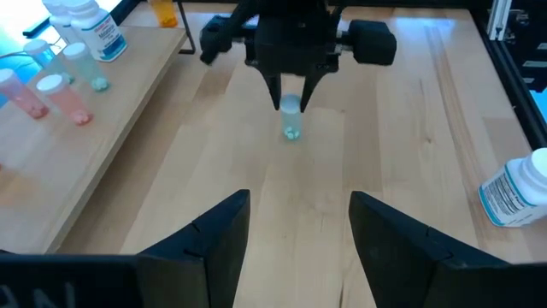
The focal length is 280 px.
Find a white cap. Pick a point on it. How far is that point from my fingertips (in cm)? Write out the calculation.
Where the fingertips would meet: pixel (301, 205), depth: about 11.0 cm
White cap: pixel (52, 84), depth: about 30.7 cm
Ahead = object depth - fingertip depth = 30.7 - 11.0 = 19.7 cm
Right of the fingertips: about -26.1 cm
Down from the fingertips: about -10.1 cm
Distance = sqrt(ahead^2 + right^2 + down^2) = sqrt(19.7^2 + (-26.1)^2 + (-10.1)^2) = 34.2 cm
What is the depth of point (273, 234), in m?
0.302
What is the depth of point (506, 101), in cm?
39.7
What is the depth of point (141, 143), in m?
0.389
